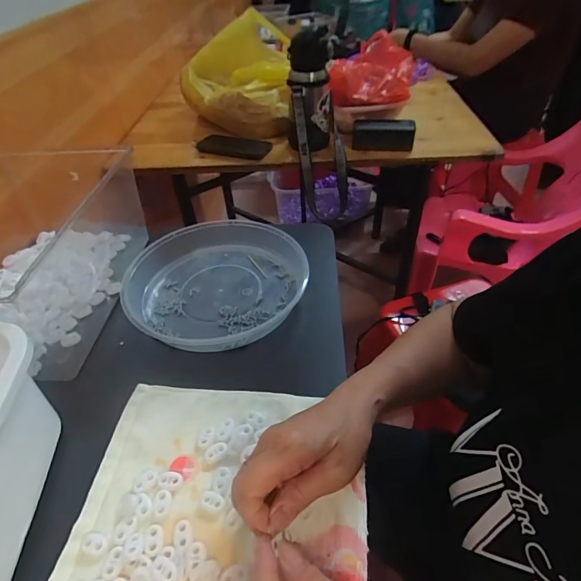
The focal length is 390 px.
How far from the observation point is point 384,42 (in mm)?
935

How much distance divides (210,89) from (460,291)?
77.5cm

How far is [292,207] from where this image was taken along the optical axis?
1.977 meters

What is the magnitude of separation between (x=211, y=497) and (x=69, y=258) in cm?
40.9

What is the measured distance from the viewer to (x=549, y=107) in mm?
1540

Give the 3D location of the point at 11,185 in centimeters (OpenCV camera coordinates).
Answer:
(-43.3, -16.3, 60.4)

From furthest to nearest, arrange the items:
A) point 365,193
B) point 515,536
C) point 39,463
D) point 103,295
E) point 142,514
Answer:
point 365,193 > point 103,295 > point 39,463 > point 142,514 > point 515,536

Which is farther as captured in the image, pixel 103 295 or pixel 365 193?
pixel 365 193

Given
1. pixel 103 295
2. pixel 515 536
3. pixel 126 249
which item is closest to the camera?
pixel 515 536

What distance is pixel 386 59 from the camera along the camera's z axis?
0.927m

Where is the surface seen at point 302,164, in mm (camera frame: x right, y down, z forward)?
(27, -273, 848)

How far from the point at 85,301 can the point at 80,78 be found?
0.690 m

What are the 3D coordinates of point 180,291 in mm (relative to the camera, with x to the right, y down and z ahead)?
(-150, 1, 531)

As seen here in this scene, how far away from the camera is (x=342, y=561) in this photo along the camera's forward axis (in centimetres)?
29.7

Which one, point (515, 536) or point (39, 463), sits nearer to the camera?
point (515, 536)

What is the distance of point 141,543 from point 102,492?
6.5 cm

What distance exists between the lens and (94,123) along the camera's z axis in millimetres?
1029

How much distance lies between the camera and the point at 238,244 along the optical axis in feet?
1.951

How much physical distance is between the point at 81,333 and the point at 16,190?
0.307 meters

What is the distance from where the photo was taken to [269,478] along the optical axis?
0.260 meters

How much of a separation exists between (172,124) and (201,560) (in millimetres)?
996

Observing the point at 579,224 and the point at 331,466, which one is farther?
the point at 579,224

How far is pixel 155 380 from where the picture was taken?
0.458m
